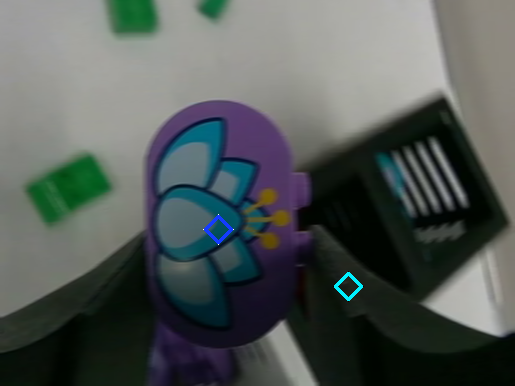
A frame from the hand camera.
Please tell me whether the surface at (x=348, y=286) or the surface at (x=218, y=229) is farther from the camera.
the surface at (x=218, y=229)

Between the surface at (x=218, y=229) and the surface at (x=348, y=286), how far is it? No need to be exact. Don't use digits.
four centimetres

